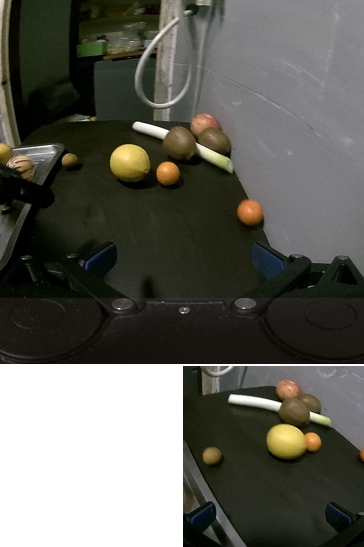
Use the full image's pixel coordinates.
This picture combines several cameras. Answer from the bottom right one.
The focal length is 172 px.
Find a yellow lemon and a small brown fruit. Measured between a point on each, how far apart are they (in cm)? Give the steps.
Yellow lemon: pixel (285, 441), depth ≈ 24.8 cm
Small brown fruit: pixel (212, 456), depth ≈ 23.3 cm
Gap across the image ≈ 10.7 cm
Depth gap = 24.8 - 23.3 = 1.5 cm
Total distance = √(gap across the image² + depth gap²) = √(10.7² + 1.5²) = 10.8 cm
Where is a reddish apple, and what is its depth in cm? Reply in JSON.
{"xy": [288, 389], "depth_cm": 39.9}
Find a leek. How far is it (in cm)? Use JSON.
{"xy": [255, 403], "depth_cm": 36.8}
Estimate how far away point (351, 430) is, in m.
0.357
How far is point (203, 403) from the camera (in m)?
0.363
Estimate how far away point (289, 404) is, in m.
0.329
